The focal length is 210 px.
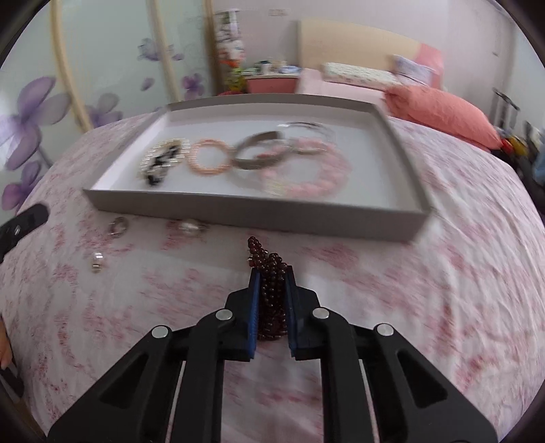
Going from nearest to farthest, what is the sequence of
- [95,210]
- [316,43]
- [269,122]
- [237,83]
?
[95,210], [269,122], [316,43], [237,83]

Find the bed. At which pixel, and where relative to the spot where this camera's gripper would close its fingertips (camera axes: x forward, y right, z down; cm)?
(443,290), offset (-2.1, 12.2, 1.3)

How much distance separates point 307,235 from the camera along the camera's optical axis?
147mm

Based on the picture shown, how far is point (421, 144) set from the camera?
0.750 feet

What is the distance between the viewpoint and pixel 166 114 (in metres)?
0.281

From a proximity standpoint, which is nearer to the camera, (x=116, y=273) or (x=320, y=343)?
(x=320, y=343)

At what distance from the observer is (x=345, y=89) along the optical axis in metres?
1.216

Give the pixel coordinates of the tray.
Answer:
(238, 211)

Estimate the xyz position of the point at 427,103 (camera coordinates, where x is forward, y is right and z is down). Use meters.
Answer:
(0.700, 0.771, -0.583)

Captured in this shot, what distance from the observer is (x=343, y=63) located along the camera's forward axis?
1.479 metres

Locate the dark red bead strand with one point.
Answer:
(269, 273)

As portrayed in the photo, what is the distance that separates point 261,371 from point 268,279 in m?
0.053

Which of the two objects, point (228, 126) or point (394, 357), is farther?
point (228, 126)

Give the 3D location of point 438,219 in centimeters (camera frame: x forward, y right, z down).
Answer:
(14.7, 15.1, -0.1)

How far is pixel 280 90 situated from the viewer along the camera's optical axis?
159.4cm

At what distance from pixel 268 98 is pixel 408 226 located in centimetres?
24.4

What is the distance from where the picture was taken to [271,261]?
0.121 meters

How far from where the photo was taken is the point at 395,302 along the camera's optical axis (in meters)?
0.110

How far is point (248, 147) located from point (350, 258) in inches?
6.17

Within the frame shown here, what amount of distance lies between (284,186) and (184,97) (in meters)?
1.718
